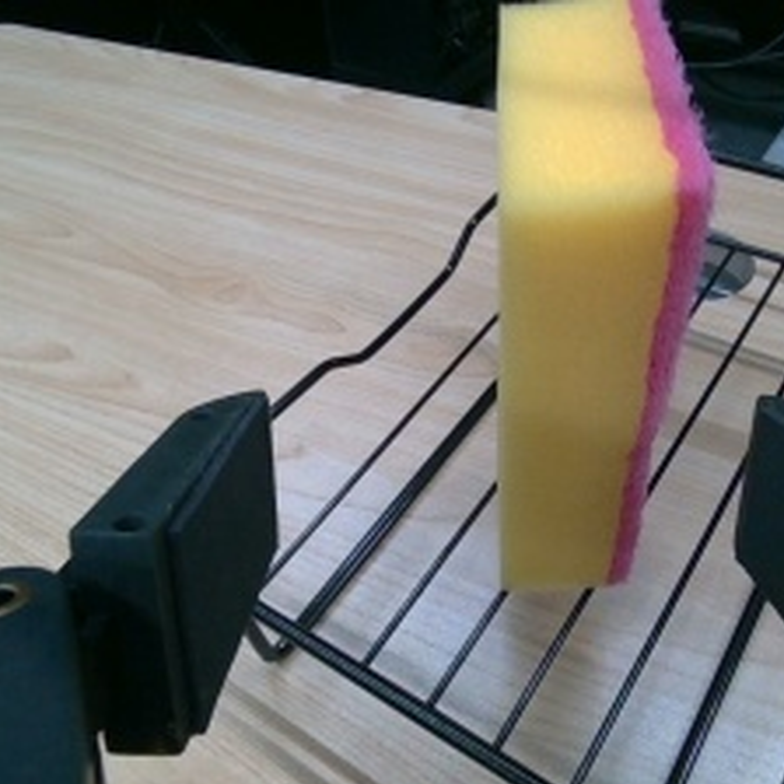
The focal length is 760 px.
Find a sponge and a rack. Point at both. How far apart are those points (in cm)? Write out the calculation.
Sponge: at (603, 162), depth ≈ 10.6 cm
Rack: at (579, 687), depth ≈ 20.1 cm
Difference across the image ≈ 10.7 cm
Depth difference = 20.1 − 10.6 = 9.5 cm
Straight-line distance = √(difference across the image² + depth difference²) = √(10.7² + 9.5²) = 14.3 cm
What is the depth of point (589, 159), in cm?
10.7
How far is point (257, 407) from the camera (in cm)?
9.4
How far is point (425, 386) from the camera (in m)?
0.278
